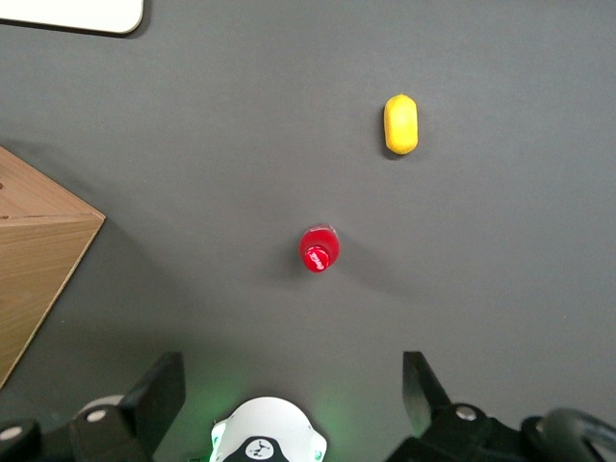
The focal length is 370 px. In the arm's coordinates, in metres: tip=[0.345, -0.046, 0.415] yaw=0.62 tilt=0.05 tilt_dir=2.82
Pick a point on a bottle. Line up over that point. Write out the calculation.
Bottle: pixel (320, 245)
Where the gripper would land: (311, 260)
Offset right in the picture ≈ 0.009 m
Offset up in the picture ≈ 0.014 m
Picture right, in the arm's axes = (cos(yaw), sin(yaw)) = (cos(0.62), sin(0.62)) = (0.814, 0.581)
Picture up, in the arm's axes = (-sin(yaw), cos(yaw)) = (-0.581, 0.814)
Move = offset right × picture right + offset up × picture up = 0.009 × (0.814, 0.581) + 0.014 × (-0.581, 0.814) = (-0.001, 0.017) m
Target = tip + move = (0.345, -0.046) + (-0.001, 0.017) = (0.344, -0.029) m
Length of the move = √((-0.001)² + 0.017²) = 0.017 m
Lined up before moving (within 0.02 m)? 0.017 < 0.02, so yes
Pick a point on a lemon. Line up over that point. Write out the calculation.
Lemon: pixel (400, 108)
Where the gripper would land: (311, 260)
Offset right in the picture ≈ 0.122 m
Offset up in the picture ≈ 0.188 m
Picture right, in the arm's axes = (cos(yaw), sin(yaw)) = (cos(0.62), sin(0.62)) = (0.814, 0.581)
Picture up, in the arm's axes = (-sin(yaw), cos(yaw)) = (-0.581, 0.814)
Move = offset right × picture right + offset up × picture up = 0.122 × (0.814, 0.581) + 0.188 × (-0.581, 0.814) = (-0.010, 0.224) m
Target = tip + move = (0.345, -0.046) + (-0.010, 0.224) = (0.335, 0.178) m
Length of the move = √((-0.010)² + 0.224²) = 0.224 m
Lined up before moving (within 0.02 m)? 0.224 ≥ 0.02, so no
